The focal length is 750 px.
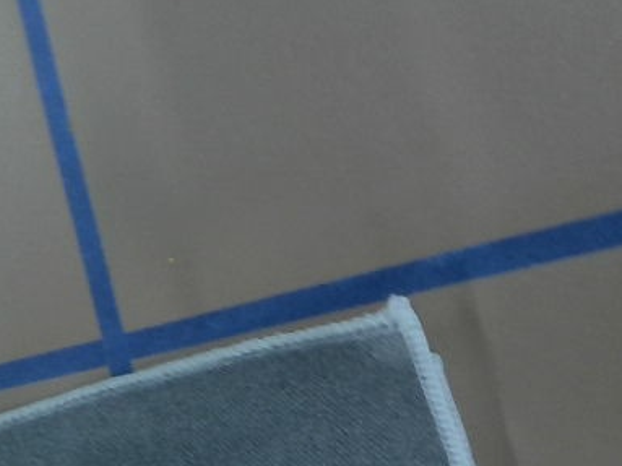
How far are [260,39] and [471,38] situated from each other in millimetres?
69

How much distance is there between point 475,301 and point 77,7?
174mm

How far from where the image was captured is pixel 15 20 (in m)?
0.280

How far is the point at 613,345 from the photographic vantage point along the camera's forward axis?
0.215 meters

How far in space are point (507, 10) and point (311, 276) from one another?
0.103m

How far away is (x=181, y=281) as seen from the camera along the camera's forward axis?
0.866 feet

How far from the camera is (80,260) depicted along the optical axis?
0.912ft

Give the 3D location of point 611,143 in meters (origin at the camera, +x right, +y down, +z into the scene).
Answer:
(0.085, -0.025, 0.209)

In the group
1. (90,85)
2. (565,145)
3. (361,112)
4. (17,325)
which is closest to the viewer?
(565,145)

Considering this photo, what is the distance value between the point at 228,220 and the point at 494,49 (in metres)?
0.103

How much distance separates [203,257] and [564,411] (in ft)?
0.412

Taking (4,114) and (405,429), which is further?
(4,114)

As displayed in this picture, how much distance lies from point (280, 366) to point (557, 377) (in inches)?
3.46

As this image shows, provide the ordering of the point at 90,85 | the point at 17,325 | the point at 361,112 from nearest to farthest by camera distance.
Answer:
the point at 361,112 → the point at 90,85 → the point at 17,325

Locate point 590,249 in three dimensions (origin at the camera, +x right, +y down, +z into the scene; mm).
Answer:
(80, 5, 214)

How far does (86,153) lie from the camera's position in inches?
10.77

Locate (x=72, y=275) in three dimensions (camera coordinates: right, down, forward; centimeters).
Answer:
(-8.8, 1.5, 28.0)

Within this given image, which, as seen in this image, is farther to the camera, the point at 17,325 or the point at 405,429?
the point at 17,325

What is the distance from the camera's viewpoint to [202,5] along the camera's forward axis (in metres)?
0.252

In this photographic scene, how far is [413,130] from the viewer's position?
0.229 m

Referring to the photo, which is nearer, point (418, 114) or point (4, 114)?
point (418, 114)

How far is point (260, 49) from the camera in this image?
0.245 meters

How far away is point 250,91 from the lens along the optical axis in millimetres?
248
